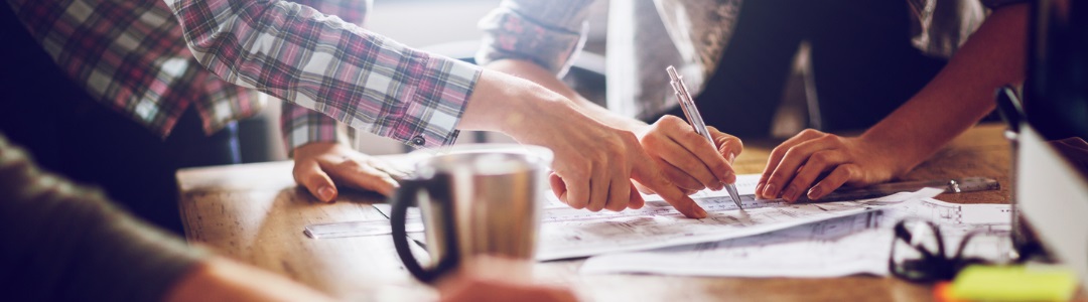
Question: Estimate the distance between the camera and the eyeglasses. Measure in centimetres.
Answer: Looks like 105.7 centimeters.

